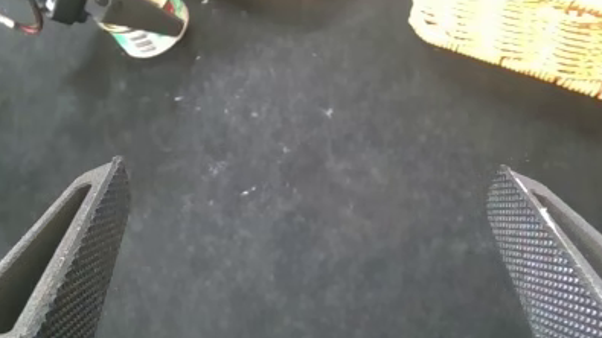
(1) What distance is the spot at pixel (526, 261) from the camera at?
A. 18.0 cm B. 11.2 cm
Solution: B
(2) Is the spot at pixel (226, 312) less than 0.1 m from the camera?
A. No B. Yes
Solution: A
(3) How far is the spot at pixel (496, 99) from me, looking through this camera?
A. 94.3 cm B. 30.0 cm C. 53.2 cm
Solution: B
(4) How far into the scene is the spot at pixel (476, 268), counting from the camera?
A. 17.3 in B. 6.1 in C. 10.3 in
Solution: C
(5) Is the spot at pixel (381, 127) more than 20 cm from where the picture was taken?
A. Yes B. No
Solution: A
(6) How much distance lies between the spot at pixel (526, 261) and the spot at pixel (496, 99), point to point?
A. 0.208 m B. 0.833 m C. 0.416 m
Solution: A
